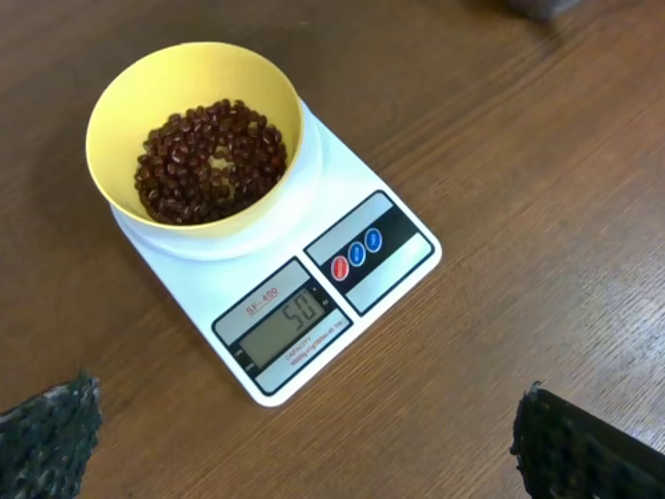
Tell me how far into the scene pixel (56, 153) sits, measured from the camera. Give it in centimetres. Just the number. 33.3
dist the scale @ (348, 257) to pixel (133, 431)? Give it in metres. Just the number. 0.168
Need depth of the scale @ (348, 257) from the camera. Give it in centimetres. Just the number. 28.8
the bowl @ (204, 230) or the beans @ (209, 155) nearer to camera bowl
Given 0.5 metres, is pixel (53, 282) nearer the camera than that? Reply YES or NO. YES
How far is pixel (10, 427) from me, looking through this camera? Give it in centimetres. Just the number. 6.8
